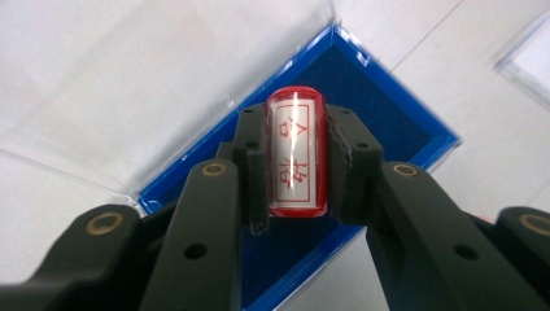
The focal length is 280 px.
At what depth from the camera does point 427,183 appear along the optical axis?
74 millimetres

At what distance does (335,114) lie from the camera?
105mm

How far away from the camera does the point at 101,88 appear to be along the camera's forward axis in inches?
6.50

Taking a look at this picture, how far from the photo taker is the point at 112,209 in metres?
0.067

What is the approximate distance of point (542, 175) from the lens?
135 mm

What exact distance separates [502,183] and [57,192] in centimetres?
23.6

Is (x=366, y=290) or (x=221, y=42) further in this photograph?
(x=221, y=42)

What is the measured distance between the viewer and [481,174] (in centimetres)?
13.8

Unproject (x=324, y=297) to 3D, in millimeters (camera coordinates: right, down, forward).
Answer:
(24, 70, 138)

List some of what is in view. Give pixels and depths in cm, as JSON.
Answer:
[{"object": "shallow blue case", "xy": [391, 109], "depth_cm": 13.4}, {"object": "white table", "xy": [79, 200], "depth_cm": 15.7}, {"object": "red-rimmed cylindrical stamp", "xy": [295, 152], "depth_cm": 10.2}]

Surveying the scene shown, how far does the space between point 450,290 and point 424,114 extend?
101 millimetres

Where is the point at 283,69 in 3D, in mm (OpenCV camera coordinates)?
(4, -42, 138)

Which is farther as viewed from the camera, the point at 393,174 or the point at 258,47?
the point at 258,47

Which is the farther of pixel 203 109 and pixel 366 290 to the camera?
pixel 203 109

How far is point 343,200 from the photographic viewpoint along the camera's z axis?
0.291 feet

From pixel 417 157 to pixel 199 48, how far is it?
0.131m

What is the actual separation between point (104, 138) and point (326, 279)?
0.144 meters

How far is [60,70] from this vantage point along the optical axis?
6.68 inches
